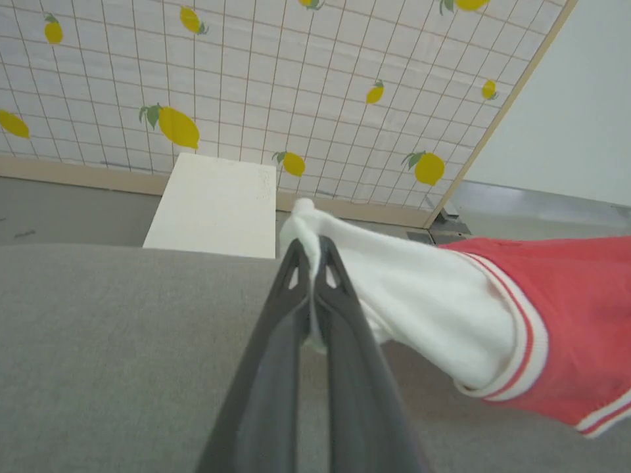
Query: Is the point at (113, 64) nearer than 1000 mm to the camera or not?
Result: yep
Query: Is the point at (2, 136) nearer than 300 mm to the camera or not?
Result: nope
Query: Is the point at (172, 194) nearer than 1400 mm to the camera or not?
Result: yep
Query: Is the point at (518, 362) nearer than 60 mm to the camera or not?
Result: nope
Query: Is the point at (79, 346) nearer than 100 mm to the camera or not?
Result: nope
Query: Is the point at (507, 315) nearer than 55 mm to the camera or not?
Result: nope
